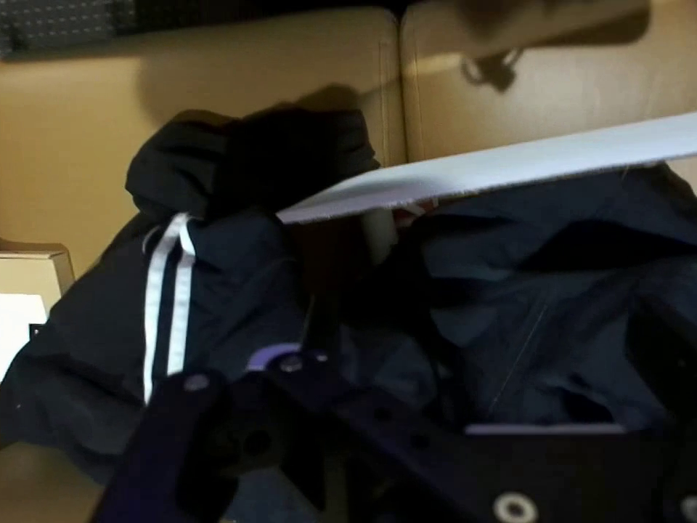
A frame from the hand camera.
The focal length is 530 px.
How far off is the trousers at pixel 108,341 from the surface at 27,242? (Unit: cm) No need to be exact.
24 cm
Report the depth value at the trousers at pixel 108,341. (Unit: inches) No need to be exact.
24 in
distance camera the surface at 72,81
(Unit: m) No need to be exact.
0.68 m
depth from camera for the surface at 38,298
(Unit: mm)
704 mm
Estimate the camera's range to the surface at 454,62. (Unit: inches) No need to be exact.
22 in
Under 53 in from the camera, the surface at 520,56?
Yep
